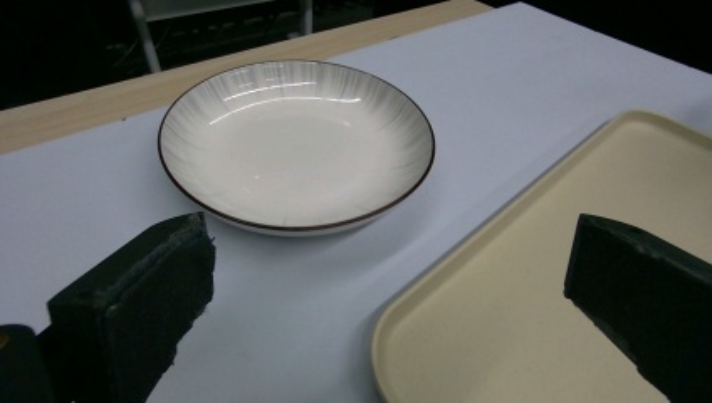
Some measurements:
Input: Would the spot at [444, 303] be farther from the viewpoint than the spot at [66, 173]? (Y/N)
Output: N.
Input: Point to the bowl, then give the depth in inches.
Output: [296, 143], 11.2 inches
